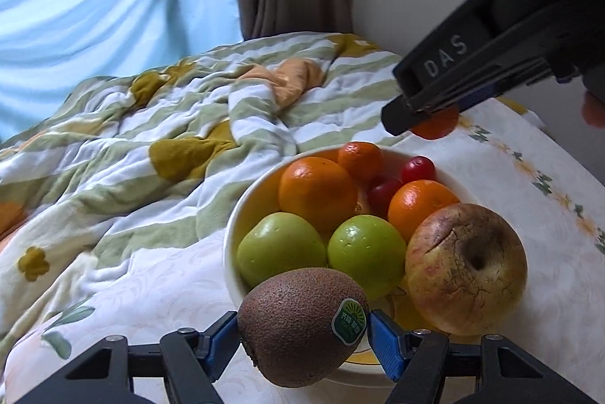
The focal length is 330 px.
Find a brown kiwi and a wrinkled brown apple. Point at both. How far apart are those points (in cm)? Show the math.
Brown kiwi: pixel (294, 337), depth ≈ 11.8 cm
Wrinkled brown apple: pixel (465, 257), depth ≈ 14.8 cm
Difference in the image plane ≈ 8.7 cm
Depth difference = 14.8 − 11.8 = 3.0 cm
Total distance = √(difference in the image plane² + depth difference²) = √(8.7² + 3.0²) = 9.2 cm
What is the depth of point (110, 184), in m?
0.533
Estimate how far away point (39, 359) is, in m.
0.192
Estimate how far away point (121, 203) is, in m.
0.534
